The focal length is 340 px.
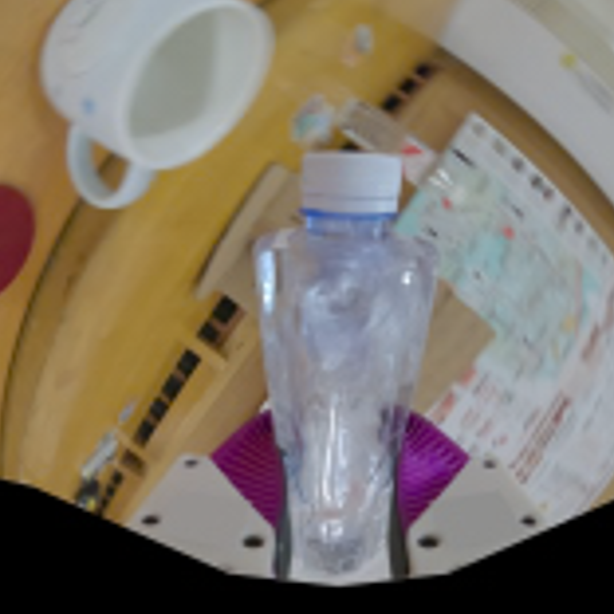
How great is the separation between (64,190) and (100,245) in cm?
5.0

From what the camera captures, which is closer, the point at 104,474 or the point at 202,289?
the point at 202,289

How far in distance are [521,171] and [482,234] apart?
0.212 meters

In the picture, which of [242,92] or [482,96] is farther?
[482,96]

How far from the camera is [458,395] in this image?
2.331 feet

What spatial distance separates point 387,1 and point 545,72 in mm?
486

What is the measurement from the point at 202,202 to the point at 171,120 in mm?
175

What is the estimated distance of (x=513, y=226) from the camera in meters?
0.687

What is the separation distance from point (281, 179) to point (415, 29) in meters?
0.351

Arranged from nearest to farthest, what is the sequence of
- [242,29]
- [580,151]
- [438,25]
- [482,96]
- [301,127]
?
[242,29] → [301,127] → [438,25] → [580,151] → [482,96]

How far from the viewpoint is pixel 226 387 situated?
2.382 feet

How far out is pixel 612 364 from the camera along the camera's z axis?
70.5 cm

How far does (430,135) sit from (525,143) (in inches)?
10.65

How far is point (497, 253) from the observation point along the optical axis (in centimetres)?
69.3

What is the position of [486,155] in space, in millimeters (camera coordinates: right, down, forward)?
(420, -354, 678)

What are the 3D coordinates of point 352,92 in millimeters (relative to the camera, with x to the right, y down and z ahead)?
(62, -316, 435)

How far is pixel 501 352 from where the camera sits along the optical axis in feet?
2.311

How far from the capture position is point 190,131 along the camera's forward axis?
0.145m

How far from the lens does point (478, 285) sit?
698 mm

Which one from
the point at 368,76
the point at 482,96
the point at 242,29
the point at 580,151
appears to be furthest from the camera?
the point at 482,96

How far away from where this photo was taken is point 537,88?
526 mm

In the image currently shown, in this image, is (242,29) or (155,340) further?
(155,340)

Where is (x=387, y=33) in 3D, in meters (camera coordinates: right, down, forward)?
(0.100, -0.363, 0.342)
